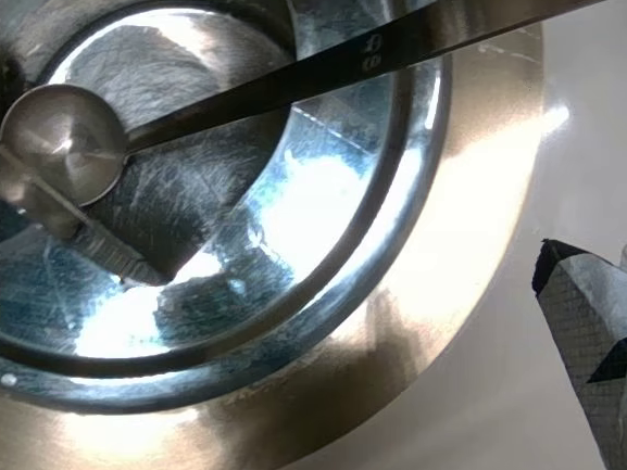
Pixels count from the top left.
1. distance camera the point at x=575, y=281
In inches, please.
4 in from the camera.
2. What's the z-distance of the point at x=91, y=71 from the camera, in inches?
10 in or so.
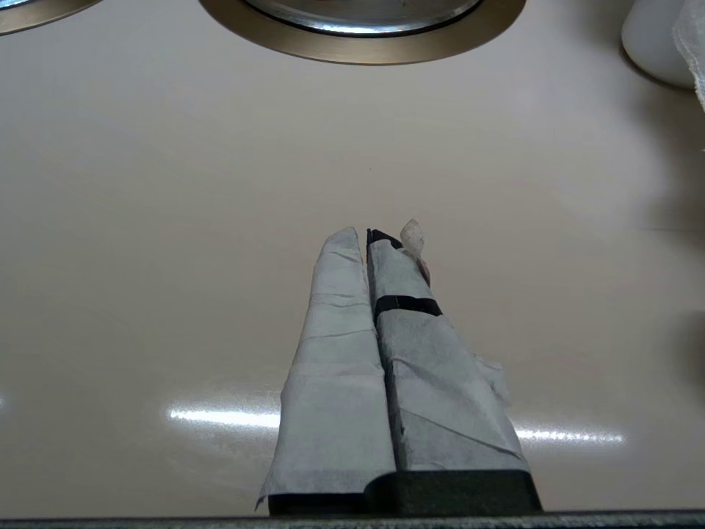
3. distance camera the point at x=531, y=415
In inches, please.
9 in from the camera.
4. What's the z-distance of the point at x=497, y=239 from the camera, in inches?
11 in or so.
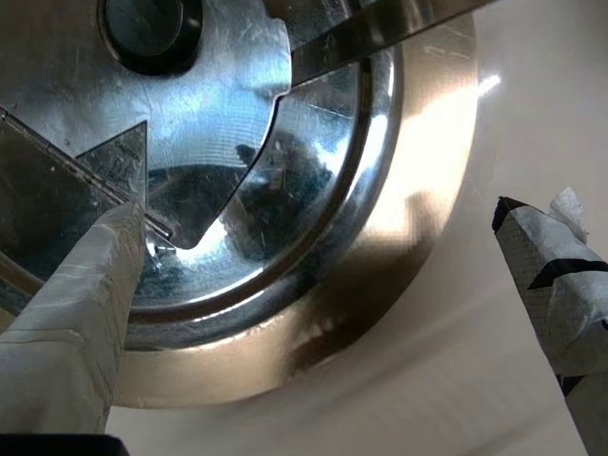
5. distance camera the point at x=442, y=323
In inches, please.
9 in from the camera.
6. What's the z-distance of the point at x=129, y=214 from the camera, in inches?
4 in or so.
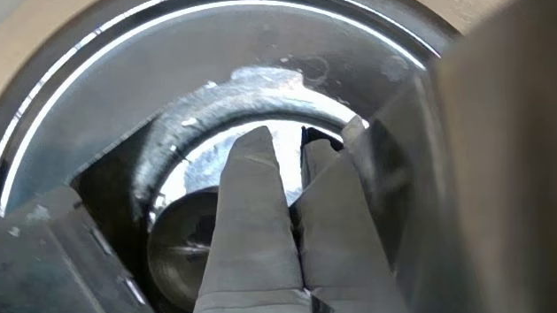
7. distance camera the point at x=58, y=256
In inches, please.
7 in from the camera.
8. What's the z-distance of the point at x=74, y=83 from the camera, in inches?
10 in or so.
